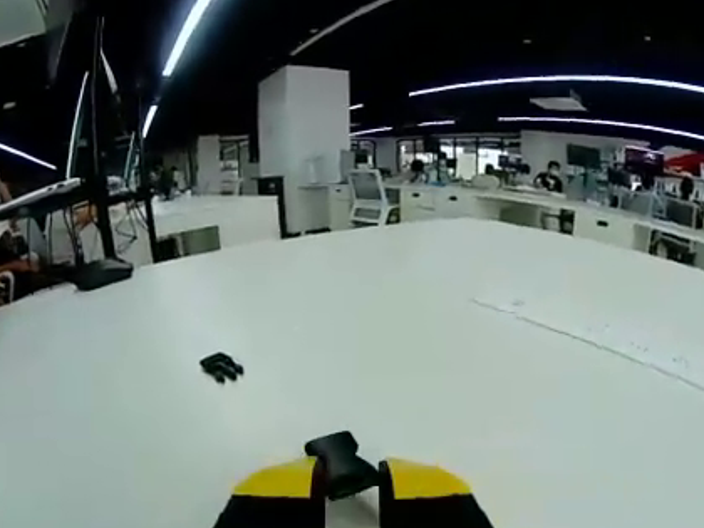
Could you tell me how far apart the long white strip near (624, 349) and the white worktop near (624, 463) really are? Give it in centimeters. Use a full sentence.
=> The real-world distance between the long white strip near (624, 349) and the white worktop near (624, 463) is approximately 14.1 cm.
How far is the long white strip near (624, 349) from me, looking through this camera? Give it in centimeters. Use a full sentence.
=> The image puts the long white strip near (624, 349) at a depth of 21.9 cm.
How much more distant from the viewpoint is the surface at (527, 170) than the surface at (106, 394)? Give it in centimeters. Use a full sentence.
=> The surface at (527, 170) sits deeper in the scene than the surface at (106, 394), by 487.3 cm.
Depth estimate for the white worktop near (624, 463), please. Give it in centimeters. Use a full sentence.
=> The white worktop near (624, 463) has a depth from the camera of 11.3 cm.
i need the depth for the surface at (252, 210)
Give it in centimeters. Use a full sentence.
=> From the look of it, the surface at (252, 210) is 206.0 cm from the camera.
